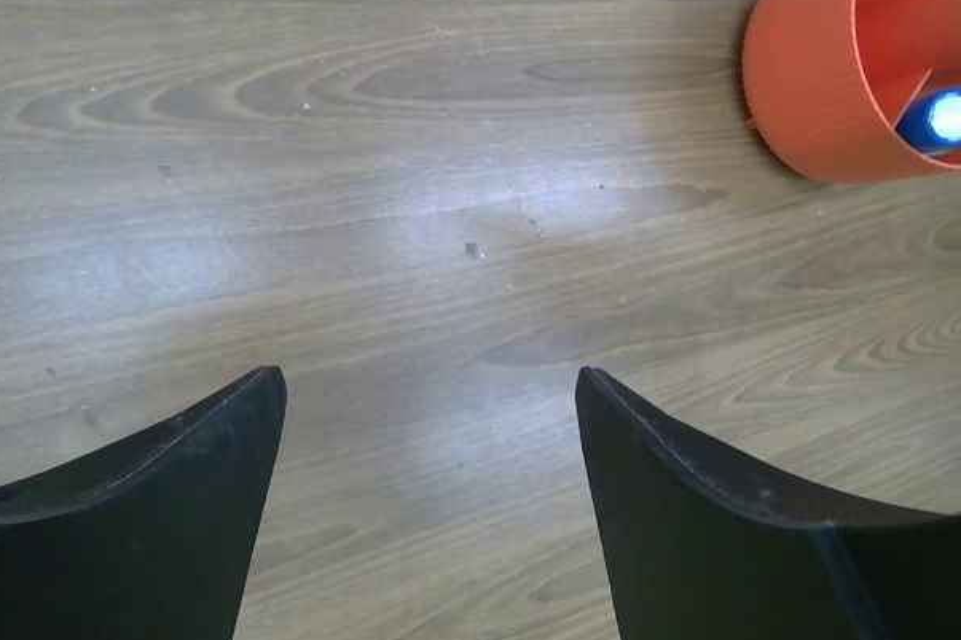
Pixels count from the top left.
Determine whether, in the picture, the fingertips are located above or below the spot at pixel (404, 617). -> Above
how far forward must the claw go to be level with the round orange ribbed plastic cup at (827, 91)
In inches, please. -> ~8.4 inches
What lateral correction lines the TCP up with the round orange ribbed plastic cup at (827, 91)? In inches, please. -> Right 8.0 inches
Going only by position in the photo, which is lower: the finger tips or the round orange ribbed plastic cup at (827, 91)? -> The finger tips
